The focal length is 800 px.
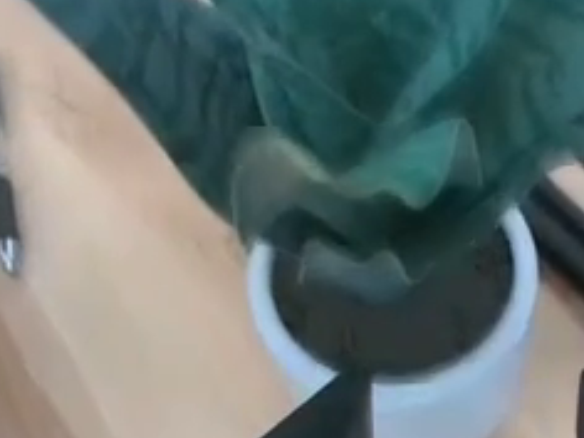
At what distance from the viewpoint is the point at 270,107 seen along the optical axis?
0.212m

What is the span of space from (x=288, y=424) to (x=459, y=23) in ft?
0.349

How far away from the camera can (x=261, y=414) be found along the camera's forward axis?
32.2cm

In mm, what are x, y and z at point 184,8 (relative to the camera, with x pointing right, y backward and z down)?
(-27, -214, -53)

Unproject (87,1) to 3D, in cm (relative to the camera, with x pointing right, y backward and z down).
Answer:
(-4.5, -19.0, -4.9)

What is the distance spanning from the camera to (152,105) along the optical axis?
0.647 feet

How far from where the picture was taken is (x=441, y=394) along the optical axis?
24.0 cm

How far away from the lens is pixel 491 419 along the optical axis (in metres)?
0.286

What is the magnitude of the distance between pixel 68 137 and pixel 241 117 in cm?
22.6

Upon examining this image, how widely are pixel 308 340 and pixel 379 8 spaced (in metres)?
0.108

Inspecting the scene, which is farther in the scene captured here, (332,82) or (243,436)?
(243,436)

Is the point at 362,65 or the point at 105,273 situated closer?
the point at 362,65

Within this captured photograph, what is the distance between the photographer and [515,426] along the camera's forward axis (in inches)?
11.81

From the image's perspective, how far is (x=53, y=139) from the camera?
42.4 cm

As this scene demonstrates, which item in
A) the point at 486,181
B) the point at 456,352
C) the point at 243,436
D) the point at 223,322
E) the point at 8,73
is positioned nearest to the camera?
the point at 486,181

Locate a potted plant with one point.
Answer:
(397, 280)

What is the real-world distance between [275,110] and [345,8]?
0.031m

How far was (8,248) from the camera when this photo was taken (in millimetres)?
383
